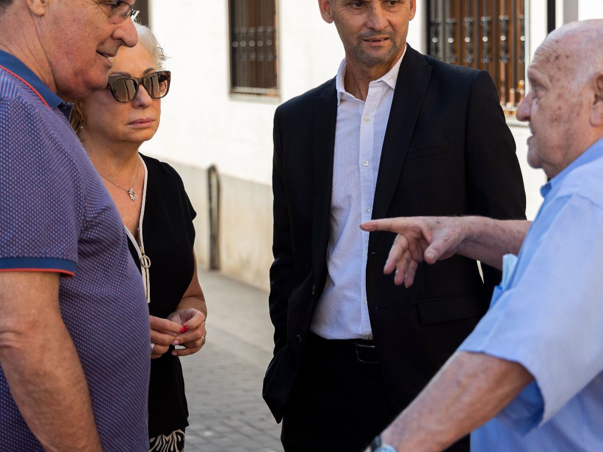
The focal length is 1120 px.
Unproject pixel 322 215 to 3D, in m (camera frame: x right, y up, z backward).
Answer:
(0.06, 0.03, -3.43)

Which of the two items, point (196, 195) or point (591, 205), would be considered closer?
point (591, 205)

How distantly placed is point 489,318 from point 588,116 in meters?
0.44

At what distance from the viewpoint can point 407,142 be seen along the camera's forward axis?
3.31m

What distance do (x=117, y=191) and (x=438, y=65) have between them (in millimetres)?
1064

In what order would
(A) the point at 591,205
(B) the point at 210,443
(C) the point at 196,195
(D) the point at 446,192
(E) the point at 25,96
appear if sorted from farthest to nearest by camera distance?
(C) the point at 196,195 → (B) the point at 210,443 → (D) the point at 446,192 → (E) the point at 25,96 → (A) the point at 591,205

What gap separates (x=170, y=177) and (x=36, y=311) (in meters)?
1.50

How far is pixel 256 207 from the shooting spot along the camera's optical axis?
10693 millimetres

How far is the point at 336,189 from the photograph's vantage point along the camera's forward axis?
3467 mm

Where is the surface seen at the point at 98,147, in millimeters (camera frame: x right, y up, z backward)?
(-616, 238, -3414)

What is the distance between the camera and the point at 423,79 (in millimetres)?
3418

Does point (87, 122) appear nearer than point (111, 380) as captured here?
No

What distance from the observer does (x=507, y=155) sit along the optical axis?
3.32 meters

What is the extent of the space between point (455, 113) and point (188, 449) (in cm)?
338

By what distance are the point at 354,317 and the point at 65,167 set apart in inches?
53.7

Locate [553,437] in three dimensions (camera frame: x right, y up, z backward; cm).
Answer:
(46, -38, -202)

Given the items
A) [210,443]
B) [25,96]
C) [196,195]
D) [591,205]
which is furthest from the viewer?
[196,195]

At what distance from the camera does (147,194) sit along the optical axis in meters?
3.43

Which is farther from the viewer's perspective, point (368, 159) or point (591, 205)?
point (368, 159)

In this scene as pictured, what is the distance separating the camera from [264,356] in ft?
27.4

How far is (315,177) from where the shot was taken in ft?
11.6

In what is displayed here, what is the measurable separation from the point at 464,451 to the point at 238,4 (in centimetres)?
908

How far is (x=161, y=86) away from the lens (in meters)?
3.47
